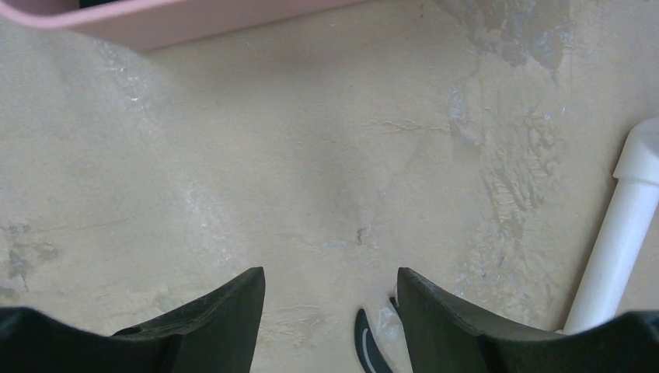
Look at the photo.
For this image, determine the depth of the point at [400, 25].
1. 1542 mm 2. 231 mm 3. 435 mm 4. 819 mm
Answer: 2
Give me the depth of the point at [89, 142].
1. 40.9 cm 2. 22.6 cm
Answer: 2
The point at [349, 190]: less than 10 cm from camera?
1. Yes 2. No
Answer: 2
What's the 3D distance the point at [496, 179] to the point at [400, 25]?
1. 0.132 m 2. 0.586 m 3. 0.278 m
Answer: 1
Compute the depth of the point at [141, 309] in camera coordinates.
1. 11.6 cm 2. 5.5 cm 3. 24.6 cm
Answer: 3
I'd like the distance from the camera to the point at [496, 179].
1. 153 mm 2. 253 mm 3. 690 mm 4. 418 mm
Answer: 2
